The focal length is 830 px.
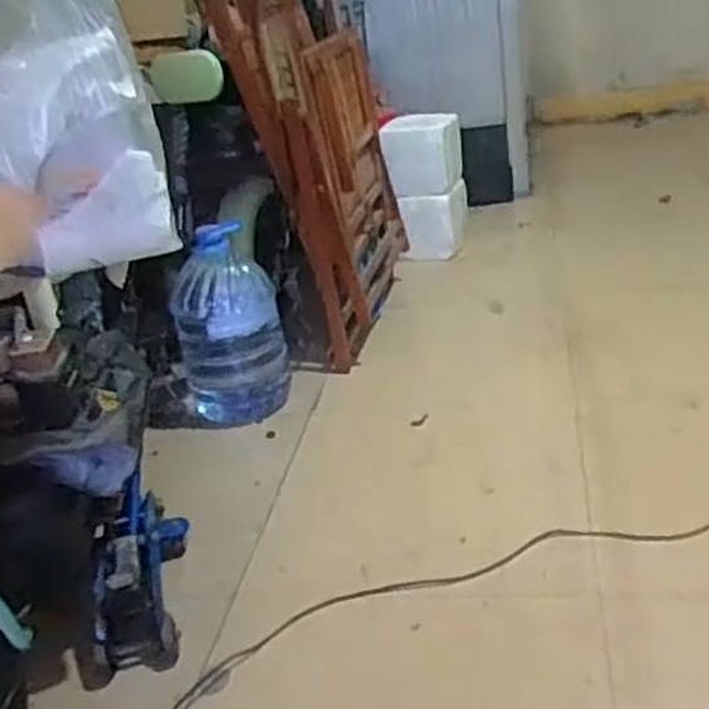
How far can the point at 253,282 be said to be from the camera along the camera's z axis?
183.9 cm

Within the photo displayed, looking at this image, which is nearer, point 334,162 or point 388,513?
point 388,513

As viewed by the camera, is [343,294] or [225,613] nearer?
[225,613]

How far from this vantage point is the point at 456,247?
2.704 meters

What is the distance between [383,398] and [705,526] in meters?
0.794

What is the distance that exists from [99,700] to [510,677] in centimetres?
59.7

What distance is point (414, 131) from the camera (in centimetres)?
246.8

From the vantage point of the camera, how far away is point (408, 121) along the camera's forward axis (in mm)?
2463

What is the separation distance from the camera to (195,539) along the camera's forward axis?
5.010 feet

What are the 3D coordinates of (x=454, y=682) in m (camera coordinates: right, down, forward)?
(0.141, 0.464, 1.172)

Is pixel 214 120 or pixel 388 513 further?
pixel 214 120

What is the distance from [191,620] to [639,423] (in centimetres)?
95.8

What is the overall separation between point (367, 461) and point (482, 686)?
611 millimetres

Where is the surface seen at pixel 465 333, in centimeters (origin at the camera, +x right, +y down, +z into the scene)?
(29.6, -5.6, 221.0)

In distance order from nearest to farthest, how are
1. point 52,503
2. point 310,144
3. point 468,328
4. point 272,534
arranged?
point 52,503
point 272,534
point 310,144
point 468,328

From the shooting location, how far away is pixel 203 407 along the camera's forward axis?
1991mm

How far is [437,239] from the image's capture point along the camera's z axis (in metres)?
2.648

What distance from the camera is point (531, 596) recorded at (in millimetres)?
1302

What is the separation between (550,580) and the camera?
1.321 meters

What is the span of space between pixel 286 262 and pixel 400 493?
0.862 m

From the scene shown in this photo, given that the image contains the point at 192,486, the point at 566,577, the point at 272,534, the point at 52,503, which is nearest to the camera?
the point at 52,503

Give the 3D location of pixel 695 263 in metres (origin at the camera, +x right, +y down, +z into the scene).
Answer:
(0.989, -0.264, 2.384)

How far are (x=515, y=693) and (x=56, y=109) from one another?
0.946 meters
